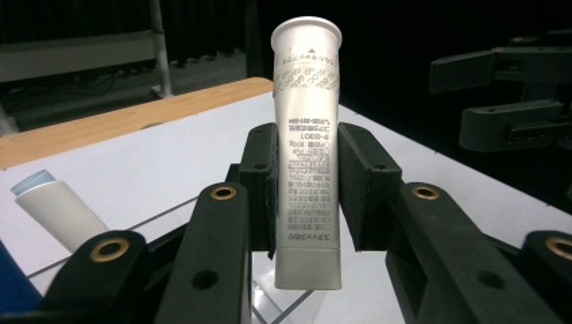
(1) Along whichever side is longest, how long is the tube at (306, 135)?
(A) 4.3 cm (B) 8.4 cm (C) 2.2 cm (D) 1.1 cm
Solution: (B) 8.4 cm
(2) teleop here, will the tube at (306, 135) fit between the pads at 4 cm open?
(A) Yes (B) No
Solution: (A) Yes
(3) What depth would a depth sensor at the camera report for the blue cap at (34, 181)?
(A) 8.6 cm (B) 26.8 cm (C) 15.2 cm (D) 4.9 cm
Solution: (A) 8.6 cm
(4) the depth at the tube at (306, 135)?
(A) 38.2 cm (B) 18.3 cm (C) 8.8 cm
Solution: (C) 8.8 cm
